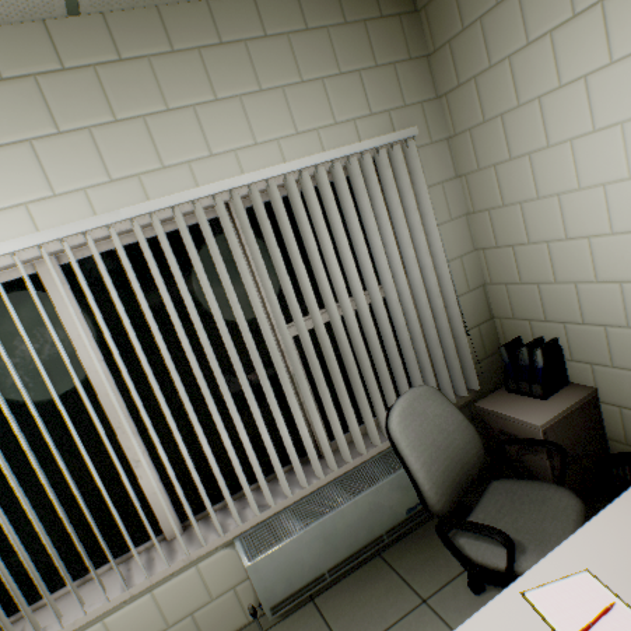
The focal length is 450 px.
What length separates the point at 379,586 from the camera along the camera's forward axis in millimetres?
2597

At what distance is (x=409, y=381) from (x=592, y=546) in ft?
5.56

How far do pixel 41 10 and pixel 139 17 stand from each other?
415 millimetres

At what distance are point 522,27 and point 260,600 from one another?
3283mm

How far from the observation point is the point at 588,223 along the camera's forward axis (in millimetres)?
2289

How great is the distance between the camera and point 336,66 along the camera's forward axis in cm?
258

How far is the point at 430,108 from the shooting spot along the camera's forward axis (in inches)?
112

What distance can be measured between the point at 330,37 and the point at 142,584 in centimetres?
307

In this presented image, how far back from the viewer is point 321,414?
2.80 meters

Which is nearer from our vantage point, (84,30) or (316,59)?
(84,30)

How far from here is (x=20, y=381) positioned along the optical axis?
2.01 meters

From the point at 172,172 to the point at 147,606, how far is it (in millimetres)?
2246

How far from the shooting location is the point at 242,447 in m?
2.66

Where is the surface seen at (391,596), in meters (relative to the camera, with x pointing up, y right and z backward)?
(-1.62, 0.44, -2.51)

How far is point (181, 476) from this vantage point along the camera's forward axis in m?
2.53

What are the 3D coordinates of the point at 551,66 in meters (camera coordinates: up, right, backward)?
(1.19, 1.14, -2.18)

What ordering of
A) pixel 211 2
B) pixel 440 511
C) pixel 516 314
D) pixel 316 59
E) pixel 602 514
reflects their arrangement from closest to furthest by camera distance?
pixel 602 514, pixel 440 511, pixel 211 2, pixel 316 59, pixel 516 314

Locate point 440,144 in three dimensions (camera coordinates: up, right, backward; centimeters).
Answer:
(108, 80, -289)

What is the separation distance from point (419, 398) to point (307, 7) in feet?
7.12

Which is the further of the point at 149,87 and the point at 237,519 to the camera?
the point at 237,519

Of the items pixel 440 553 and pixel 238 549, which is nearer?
pixel 238 549

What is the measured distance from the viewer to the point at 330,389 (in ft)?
9.25

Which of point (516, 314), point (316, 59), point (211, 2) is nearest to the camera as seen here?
point (211, 2)
